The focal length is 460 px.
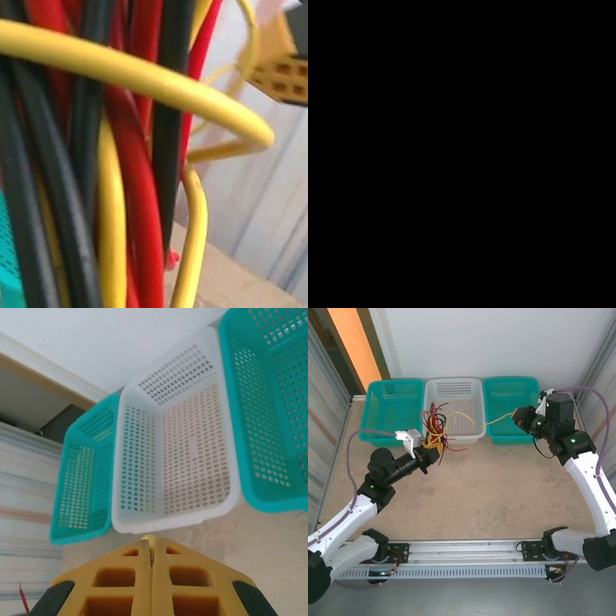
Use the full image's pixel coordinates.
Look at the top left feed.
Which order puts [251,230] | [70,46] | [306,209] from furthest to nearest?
1. [251,230]
2. [306,209]
3. [70,46]

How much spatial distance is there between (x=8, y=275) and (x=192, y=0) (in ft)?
1.19

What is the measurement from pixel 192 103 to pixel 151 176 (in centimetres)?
1.5

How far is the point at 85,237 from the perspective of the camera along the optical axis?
0.05m

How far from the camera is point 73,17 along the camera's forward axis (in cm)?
5.6

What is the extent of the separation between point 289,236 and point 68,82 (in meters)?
0.77

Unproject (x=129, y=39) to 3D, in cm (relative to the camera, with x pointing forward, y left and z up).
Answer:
(6.2, 0.3, 1.5)

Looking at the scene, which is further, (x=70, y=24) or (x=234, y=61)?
(x=234, y=61)

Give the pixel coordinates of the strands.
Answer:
[92,195]

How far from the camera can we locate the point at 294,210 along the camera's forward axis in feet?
2.52

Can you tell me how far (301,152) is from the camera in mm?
754

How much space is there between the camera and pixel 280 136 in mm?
767

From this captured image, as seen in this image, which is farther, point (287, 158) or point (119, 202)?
point (287, 158)

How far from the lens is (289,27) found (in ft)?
0.94

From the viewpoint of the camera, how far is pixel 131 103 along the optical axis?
6.0cm

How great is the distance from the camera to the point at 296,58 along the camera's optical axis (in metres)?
0.28

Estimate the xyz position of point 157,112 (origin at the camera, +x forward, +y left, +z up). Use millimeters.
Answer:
(63, 0, 6)
